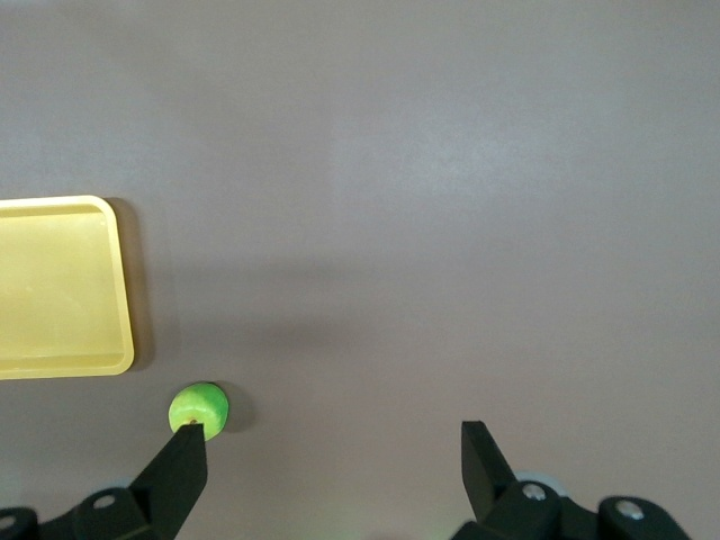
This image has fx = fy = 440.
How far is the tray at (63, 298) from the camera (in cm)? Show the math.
Actual size ≈ 26.4 cm
Opposite edges: (59, 197), (67, 375)
Size in the image = √((67 - 59)² + (375 - 197)²) = 178 px
Depth = focal length · actual size / size in the image = 440 · 26.4 / 178 = 65.3 cm
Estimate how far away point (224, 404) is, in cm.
63.6
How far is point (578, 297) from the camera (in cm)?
62.2
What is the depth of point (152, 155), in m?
0.618
